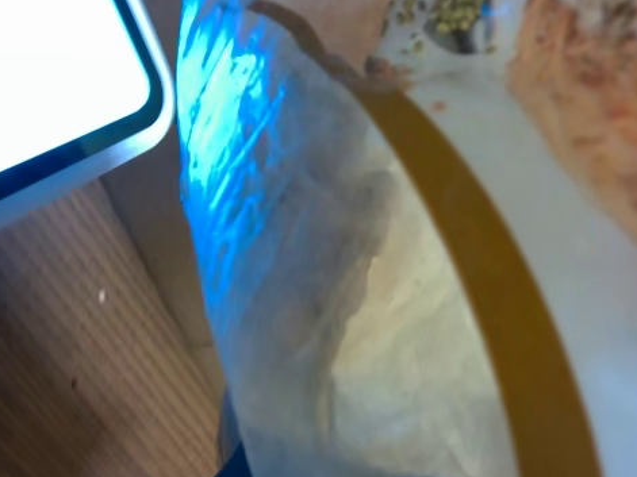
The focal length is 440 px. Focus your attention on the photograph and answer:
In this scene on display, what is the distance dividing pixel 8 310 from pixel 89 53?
0.114 metres

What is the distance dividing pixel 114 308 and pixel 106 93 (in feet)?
0.428

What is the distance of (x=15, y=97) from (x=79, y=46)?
2.6 cm

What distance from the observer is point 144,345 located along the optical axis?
24.9 centimetres

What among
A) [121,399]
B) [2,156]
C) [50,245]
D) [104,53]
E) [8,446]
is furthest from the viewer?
[121,399]

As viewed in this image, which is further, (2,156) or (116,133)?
(116,133)

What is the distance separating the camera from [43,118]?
126 mm

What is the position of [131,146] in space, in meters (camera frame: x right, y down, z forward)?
(-0.063, -0.031, 0.149)

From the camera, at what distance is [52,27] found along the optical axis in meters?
0.127

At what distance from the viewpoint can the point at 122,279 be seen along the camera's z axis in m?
0.242

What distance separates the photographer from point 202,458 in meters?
0.280

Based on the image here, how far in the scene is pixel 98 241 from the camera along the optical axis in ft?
0.757

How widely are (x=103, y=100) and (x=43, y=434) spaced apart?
144 mm

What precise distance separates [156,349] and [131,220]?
2.99 inches

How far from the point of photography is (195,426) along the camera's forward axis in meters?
0.279

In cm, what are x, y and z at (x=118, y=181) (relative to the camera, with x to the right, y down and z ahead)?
(-11.1, -3.2, 24.5)

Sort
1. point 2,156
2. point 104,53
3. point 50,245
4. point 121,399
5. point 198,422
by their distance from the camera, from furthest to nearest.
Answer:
point 198,422 > point 121,399 > point 50,245 > point 104,53 > point 2,156

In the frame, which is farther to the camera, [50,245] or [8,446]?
[50,245]

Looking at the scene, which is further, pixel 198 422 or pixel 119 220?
pixel 198 422

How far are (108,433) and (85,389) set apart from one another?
27 mm

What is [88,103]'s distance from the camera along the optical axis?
0.137 metres

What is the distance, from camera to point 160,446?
0.814 feet

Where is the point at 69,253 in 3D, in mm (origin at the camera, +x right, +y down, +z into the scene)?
(-120, 7, 213)
